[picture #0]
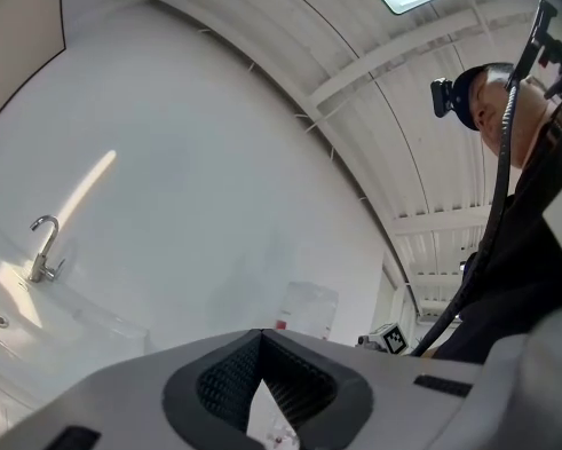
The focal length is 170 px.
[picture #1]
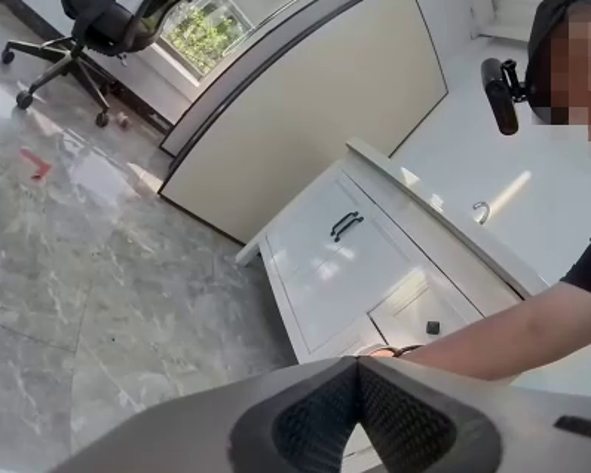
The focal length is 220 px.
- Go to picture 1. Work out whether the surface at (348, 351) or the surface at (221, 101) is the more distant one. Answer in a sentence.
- When the surface at (348, 351) and the surface at (221, 101) are compared by camera distance, the farther is the surface at (221, 101).
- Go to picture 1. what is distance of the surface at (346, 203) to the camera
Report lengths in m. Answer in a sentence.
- The scene depth at the surface at (346, 203) is 0.83 m.
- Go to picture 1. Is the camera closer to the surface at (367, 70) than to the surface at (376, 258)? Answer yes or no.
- no
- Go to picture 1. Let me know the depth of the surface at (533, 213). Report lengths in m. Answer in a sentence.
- The surface at (533, 213) has a depth from the camera of 0.66 m.
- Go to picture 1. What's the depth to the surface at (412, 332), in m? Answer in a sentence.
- Relative to the camera, the surface at (412, 332) sits at a depth of 0.47 m.
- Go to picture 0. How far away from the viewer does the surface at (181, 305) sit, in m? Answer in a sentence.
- The estimated depth of the surface at (181, 305) from the camera is 0.67 m.
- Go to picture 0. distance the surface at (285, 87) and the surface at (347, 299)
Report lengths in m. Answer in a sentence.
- A straight line from the surface at (285, 87) to the surface at (347, 299) would be 2.03 m long.
